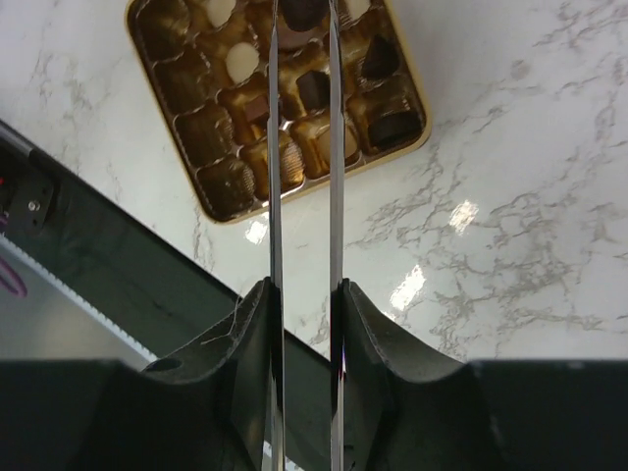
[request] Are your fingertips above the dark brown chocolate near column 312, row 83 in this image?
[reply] No.
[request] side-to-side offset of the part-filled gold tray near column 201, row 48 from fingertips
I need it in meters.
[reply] 0.082 m left.
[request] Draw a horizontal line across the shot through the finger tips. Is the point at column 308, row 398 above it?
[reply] No.
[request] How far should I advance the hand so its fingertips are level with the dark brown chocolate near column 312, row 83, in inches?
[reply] 7.1 in.
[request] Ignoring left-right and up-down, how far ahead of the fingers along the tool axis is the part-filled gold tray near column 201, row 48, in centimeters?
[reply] 22.0 cm.
